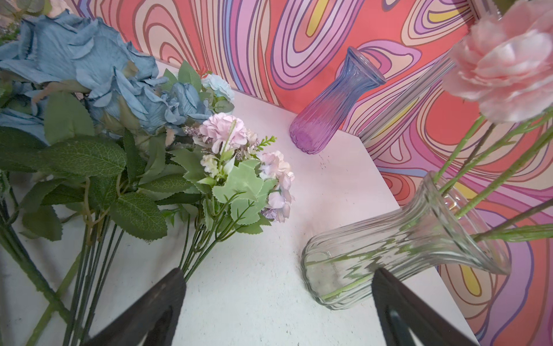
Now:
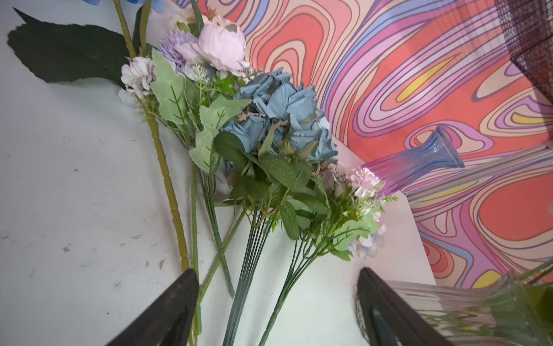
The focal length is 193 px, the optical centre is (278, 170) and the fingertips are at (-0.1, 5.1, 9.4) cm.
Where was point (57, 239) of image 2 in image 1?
out of view
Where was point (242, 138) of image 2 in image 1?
[33, 129]
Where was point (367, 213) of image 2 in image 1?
[235, 171]
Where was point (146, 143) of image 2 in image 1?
out of view
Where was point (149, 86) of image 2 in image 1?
out of view
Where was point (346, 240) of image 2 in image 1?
[252, 210]
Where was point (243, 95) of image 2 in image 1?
out of view
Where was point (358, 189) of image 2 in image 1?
[215, 144]
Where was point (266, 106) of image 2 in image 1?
[33, 69]
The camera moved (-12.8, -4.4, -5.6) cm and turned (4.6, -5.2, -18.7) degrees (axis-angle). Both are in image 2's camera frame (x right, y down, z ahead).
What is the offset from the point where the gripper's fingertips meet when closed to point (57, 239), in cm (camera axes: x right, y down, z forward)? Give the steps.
Same point in image 1: out of view, so can't triangulate
Depth by eye ≈ 15.8 cm
Right of the camera ≈ -18.1 cm
Down from the camera ≈ 5.3 cm
From the fingertips = (right, down, depth) - fingertips = (-18.1, 5.3, 15.8) - (-0.1, 5.1, 9.4) = (-18.0, 0.2, 6.4) cm
If I closed now, would that point be between the fingertips? no
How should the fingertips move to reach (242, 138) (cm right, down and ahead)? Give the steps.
Same point in image 1: (33, 129)
Lens distortion: small
Corrected for the turn = (33, 129) rotated by (-4.6, 5.2, 18.7) degrees = (99, 84)
Disparity in x = 99 - 242 = -143 px
Pixels from centre = 99 - 278 = -179 px
Depth = (focal length × move right - pixels from centre × move ahead) / disparity = (193 × (-12.8) - (-179) × (-5.6)) / (-143) = (-2470.4 - 1002.4) / (-143) = -3472.8 / (-143) = 24.3 cm
Right of the camera ≈ -4.5 cm
Down from the camera ≈ -3.7 cm
From the fingertips = (right, down, depth) - fingertips = (-4.5, -3.7, 24.3) - (-0.1, 5.1, 9.4) = (-4.4, -8.8, 14.9) cm
If I closed now, would that point be between the fingertips? no
